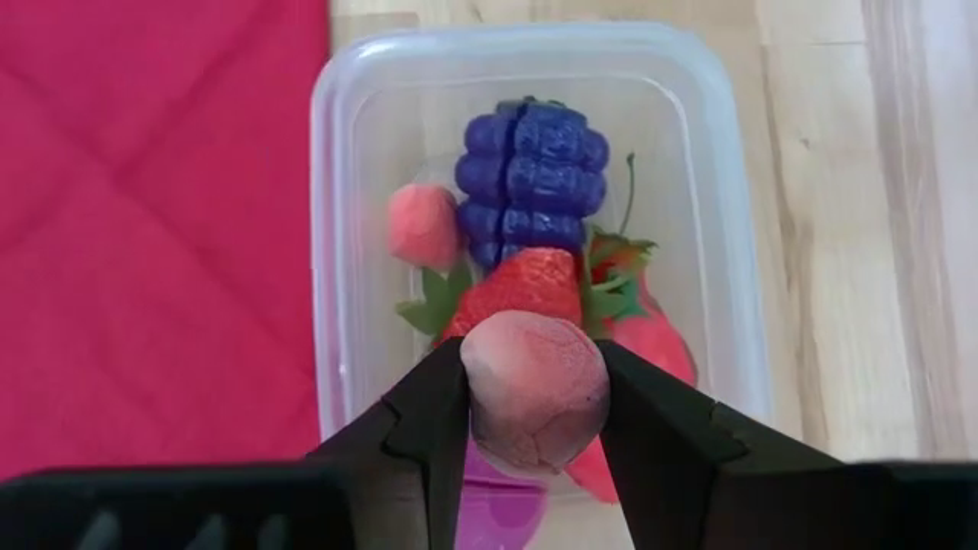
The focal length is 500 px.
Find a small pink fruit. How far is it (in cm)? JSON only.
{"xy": [424, 225], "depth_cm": 16.0}
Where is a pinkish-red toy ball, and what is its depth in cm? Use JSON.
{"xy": [534, 388], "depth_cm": 8.5}
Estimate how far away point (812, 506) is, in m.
0.043
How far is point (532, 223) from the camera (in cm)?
14.7
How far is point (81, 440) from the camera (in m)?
0.169
